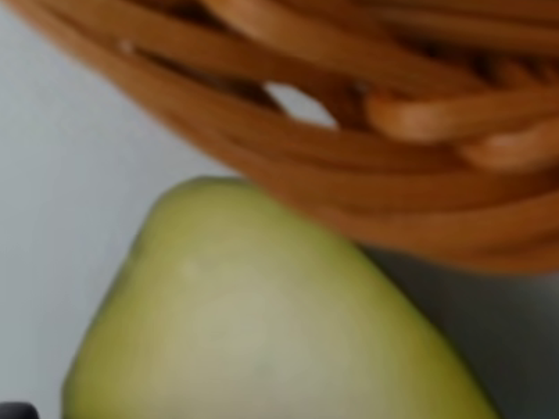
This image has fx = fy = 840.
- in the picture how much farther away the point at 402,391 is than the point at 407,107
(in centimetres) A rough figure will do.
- 4 cm
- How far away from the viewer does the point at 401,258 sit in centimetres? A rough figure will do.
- 13 cm
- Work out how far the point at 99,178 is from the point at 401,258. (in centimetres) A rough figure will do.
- 5 cm
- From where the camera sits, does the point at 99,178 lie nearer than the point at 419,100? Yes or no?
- No
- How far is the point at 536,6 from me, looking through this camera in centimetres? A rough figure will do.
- 7 cm
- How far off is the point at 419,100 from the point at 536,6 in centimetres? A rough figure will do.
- 2 cm
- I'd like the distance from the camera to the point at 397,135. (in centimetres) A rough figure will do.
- 6 cm
